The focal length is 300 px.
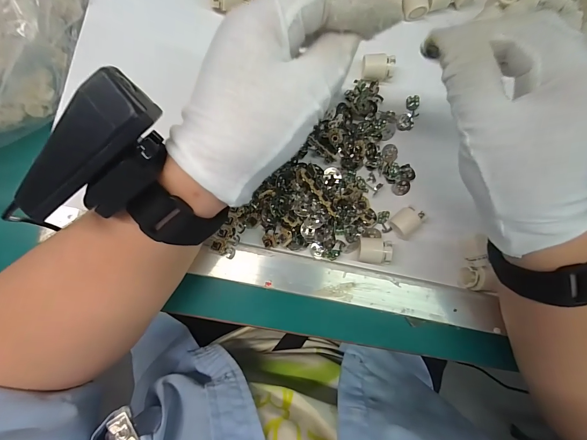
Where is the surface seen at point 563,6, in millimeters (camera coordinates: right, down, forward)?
(246, -196, 276)

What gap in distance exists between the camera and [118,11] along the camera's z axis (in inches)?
9.84

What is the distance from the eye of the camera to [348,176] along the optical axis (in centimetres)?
26.1

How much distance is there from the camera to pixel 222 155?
0.444 ft

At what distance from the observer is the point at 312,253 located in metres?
0.258

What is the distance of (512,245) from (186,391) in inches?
9.54

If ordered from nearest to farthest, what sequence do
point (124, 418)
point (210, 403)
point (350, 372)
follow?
point (124, 418) < point (210, 403) < point (350, 372)

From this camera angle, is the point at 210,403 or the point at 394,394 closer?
the point at 210,403

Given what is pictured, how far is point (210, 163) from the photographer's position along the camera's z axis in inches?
5.36

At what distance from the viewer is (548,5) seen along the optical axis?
27.7cm

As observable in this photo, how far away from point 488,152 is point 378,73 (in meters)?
0.146

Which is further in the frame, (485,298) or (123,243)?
(485,298)

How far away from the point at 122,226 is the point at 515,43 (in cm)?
21.4

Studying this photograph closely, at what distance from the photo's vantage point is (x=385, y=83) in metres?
0.274

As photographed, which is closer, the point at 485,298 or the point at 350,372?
the point at 485,298

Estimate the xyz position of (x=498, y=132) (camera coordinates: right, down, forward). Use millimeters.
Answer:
(100, -43, 148)

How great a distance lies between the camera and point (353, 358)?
293 mm

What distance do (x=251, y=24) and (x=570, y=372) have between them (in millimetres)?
291

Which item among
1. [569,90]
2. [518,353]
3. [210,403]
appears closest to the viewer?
[569,90]

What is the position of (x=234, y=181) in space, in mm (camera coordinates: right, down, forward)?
(-28, -18, 143)

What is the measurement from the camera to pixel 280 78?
0.428 ft

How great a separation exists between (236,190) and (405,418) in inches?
8.60

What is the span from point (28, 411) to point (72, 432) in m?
0.028
